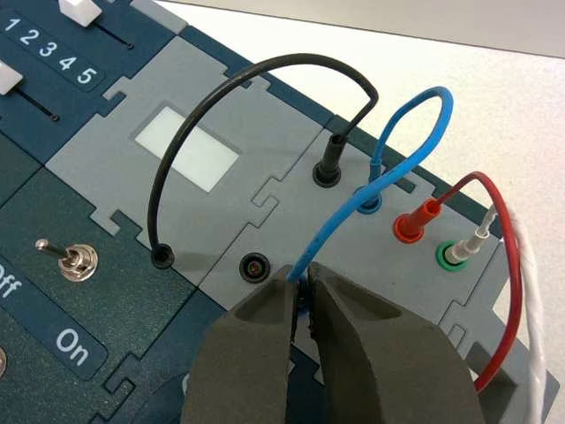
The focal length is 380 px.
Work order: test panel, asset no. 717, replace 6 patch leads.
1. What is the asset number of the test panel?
The test panel's asset number is 717.
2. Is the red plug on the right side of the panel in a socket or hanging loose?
In a socket
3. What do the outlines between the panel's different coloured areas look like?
Interlocking jigsaw puzzle pieces
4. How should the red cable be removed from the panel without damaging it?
Grip it by its plug and pull straight out instead of tugging on the wire.
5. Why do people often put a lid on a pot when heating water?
A lid keeps heat in, so the water boils faster and uses less energy.
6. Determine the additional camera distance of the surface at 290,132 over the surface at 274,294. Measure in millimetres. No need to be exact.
84 millimetres.
